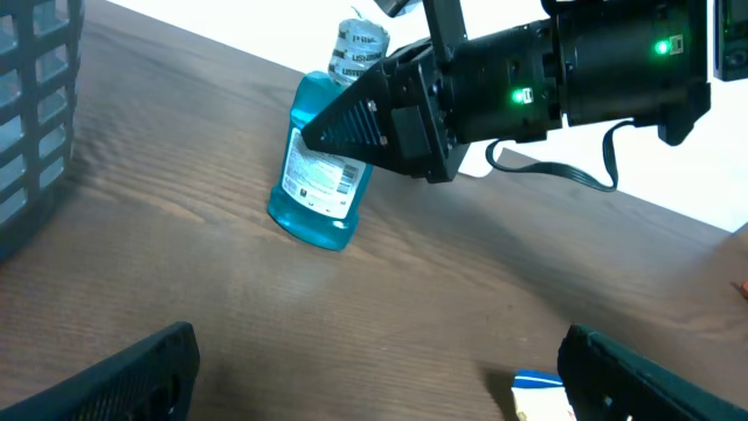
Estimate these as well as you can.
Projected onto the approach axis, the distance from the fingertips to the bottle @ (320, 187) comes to 7.7 inches.
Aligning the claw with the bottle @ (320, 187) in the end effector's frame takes 1.6 inches left and 1.5 inches down.
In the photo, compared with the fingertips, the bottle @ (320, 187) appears higher.
